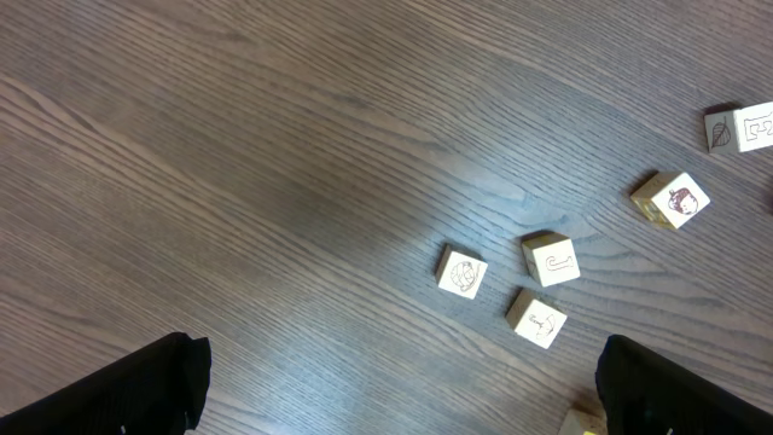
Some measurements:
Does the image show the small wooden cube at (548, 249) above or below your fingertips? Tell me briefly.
In the image, the small wooden cube at (548, 249) is above the fingertips.
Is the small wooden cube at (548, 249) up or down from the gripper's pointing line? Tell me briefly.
Shift down.
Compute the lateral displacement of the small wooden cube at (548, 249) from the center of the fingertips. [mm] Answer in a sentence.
The sideways correction needed to align the end effector with the small wooden cube at (548, 249) is 119 millimeters to the right.
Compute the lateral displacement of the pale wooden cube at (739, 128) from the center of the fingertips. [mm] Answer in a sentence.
The sideways correction needed to align the end effector with the pale wooden cube at (739, 128) is 246 millimeters to the right.
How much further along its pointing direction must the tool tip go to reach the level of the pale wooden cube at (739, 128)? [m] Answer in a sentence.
The remaining forward travel before the fingers are even with the pale wooden cube at (739, 128) is 0.20 meters.
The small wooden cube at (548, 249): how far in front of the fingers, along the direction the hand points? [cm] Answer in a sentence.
The gripper's remaining advance to be level with the small wooden cube at (548, 249) is 18 centimeters.
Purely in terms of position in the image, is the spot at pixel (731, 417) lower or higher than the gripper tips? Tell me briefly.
The spot at pixel (731, 417) is lower in the image.
